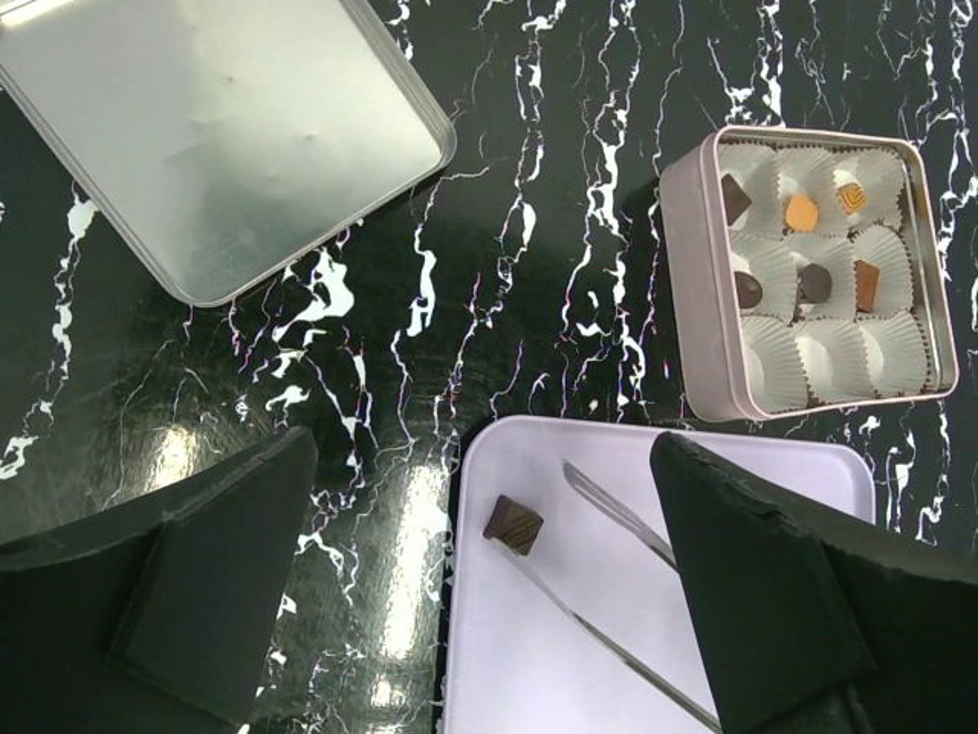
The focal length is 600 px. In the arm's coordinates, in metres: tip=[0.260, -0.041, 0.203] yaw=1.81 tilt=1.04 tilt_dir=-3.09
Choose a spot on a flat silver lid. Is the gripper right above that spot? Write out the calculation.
Flat silver lid: pixel (229, 138)
Going straight down, the gripper lands at: (377, 454)
Gap right in the picture ≈ -0.088 m
Gap up in the picture ≈ 0.170 m
Picture right, in the arm's axes = (cos(yaw), sin(yaw)) = (cos(1.81), sin(1.81)) = (-0.237, 0.972)
Picture up, in the arm's axes = (-sin(yaw), cos(yaw)) = (-0.972, -0.237)
Move = gap right * picture right + gap up * picture up = -0.088 * (-0.237, 0.972) + 0.170 * (-0.972, -0.237) = (-0.144, -0.126) m
Goal = tip + move = (0.260, -0.041) + (-0.144, -0.126) = (0.116, -0.167) m
Length of the move = sqrt((-0.144)^2 + (-0.126)^2) = 0.191 m
Lined up (within 0.02 m)? 0.191 >= 0.02, so no
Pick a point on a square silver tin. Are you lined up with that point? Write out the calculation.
Square silver tin: pixel (686, 292)
Going straight down, the gripper lands at: (377, 454)
Gap right in the picture ≈ 0.194 m
Gap up in the picture ≈ 0.108 m
Picture right, in the arm's axes = (cos(yaw), sin(yaw)) = (cos(1.81), sin(1.81)) = (-0.237, 0.972)
Picture up, in the arm's axes = (-sin(yaw), cos(yaw)) = (-0.972, -0.237)
Move = gap right * picture right + gap up * picture up = 0.194 * (-0.237, 0.972) + 0.108 * (-0.972, -0.237) = (-0.151, 0.163) m
Goal = tip + move = (0.260, -0.041) + (-0.151, 0.163) = (0.109, 0.122) m
Length of the move = sqrt((-0.151)^2 + 0.163^2) = 0.222 m
Lined up (within 0.02 m)? 0.222 >= 0.02, so no
